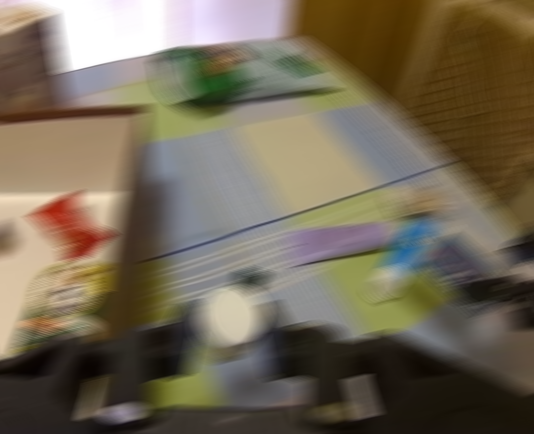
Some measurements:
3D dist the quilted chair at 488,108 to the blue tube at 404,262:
0.70 m.
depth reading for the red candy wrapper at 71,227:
0.31 m.
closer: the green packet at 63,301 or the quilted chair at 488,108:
The green packet.
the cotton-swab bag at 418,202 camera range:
0.42 m.
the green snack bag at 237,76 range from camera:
0.50 m.
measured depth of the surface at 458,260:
0.25 m.
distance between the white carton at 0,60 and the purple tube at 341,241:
0.43 m.
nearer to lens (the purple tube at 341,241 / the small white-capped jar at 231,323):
The small white-capped jar.
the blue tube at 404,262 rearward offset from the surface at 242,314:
0.22 m.
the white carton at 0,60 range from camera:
0.29 m.
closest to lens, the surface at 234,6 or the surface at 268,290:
The surface at 268,290.
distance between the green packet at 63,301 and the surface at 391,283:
0.31 m.
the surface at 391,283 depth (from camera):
0.33 m.
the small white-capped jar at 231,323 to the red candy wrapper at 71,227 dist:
0.26 m.
